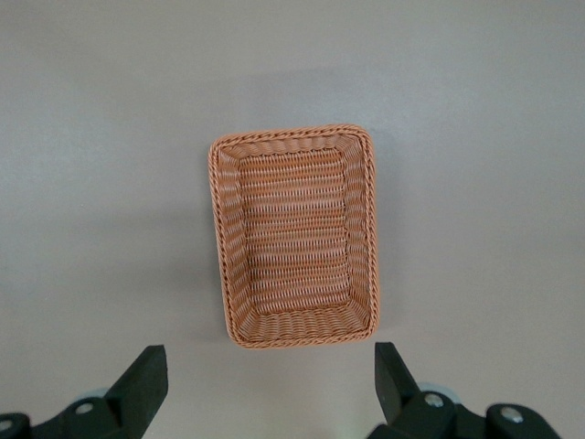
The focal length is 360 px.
Is the basket near [228, 237] still farther away than 250 mm along the line the tool tip is pointing? (yes/no)
Yes.

Which side of the fingers is the basket near [228, 237] on, and how far over? Use millimetres. Leave out the unit. Count right as positive.
-90

